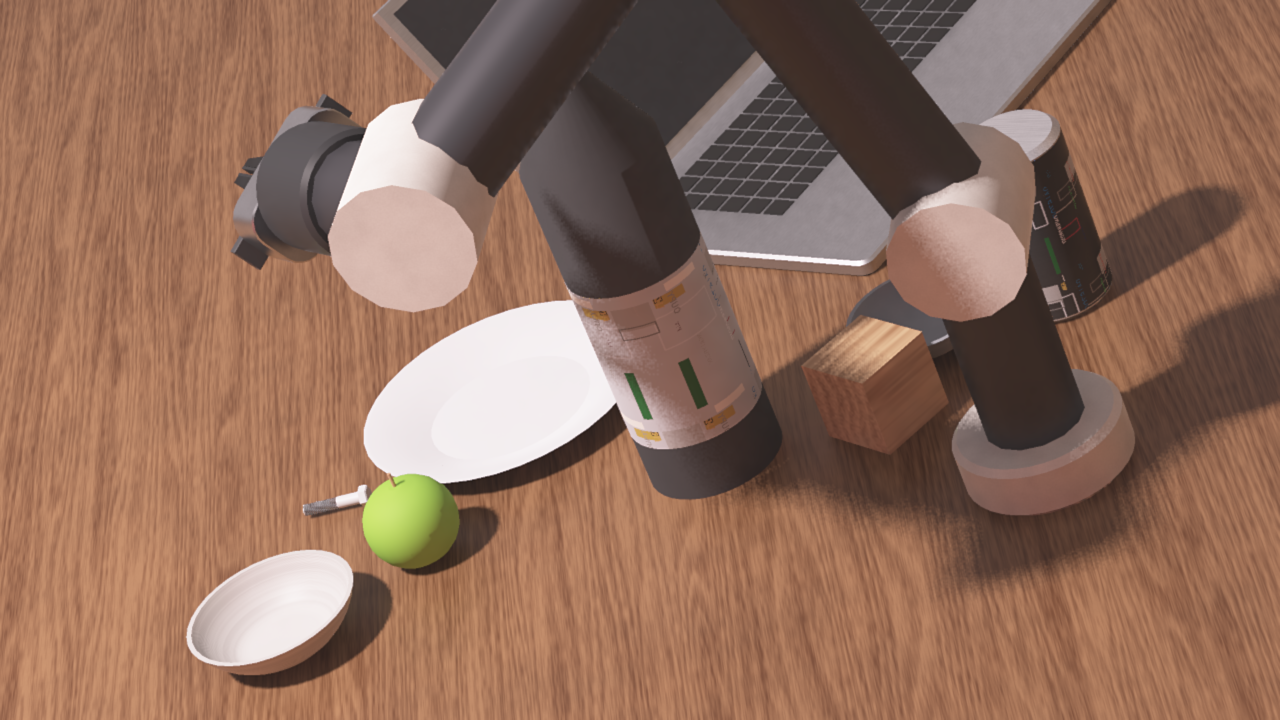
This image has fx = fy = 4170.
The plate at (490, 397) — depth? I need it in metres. 2.75 m
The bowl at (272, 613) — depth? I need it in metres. 2.63 m
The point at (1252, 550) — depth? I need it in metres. 2.33 m
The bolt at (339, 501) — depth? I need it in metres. 2.70 m
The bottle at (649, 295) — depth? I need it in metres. 2.49 m
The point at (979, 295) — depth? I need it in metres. 2.36 m
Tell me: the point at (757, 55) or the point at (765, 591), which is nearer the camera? the point at (765, 591)
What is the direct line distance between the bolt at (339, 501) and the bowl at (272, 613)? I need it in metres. 0.11 m
